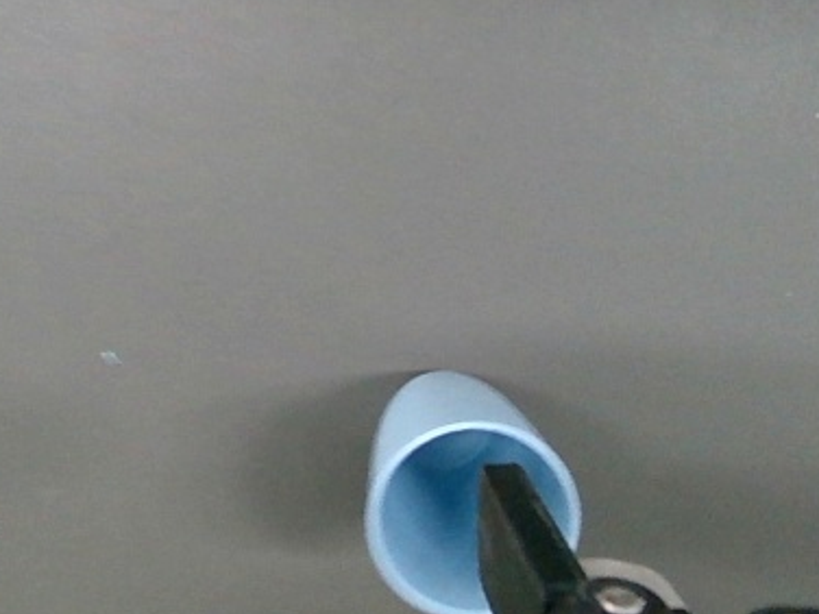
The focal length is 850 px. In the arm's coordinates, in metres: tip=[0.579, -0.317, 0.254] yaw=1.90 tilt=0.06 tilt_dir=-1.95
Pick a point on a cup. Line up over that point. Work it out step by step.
Cup: at (447, 425)
Spot straight below the gripper: (291, 301)
Offset right in the image ≈ 0.064 m
Offset up in the image ≈ -0.033 m
Image right, in the arm's axes = (cos(yaw), sin(yaw)) = (cos(1.90), sin(1.90)) = (-0.323, 0.946)
Image up, in the arm's axes = (-sin(yaw), cos(yaw)) = (-0.946, -0.323)
Move = offset right · image right + offset up · image up = 0.064 · (-0.323, 0.946) + (-0.033) · (-0.946, -0.323) = (0.011, 0.071) m
Target = tip + move = (0.579, -0.317) + (0.011, 0.071) = (0.590, -0.246) m
Distance to move = √(0.011² + 0.071²) = 0.072 m
Lined up before the move (within 0.02 m)? 0.072 ≥ 0.02, so no
